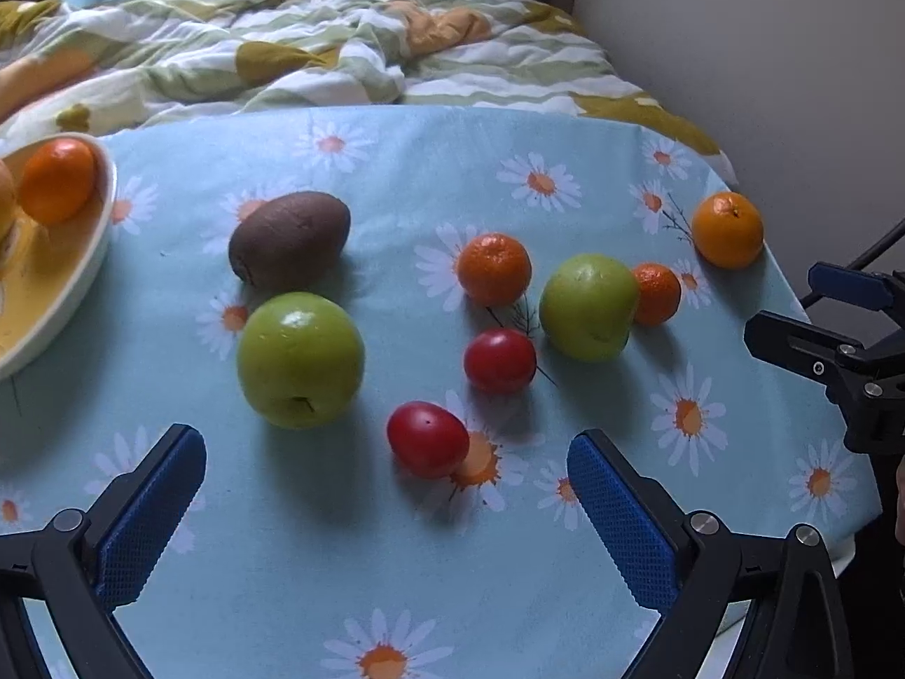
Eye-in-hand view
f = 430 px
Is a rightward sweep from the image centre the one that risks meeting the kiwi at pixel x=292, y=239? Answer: no
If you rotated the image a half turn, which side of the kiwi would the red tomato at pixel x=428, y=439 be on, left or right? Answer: left
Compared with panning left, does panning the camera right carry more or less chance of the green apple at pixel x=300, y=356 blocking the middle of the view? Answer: less
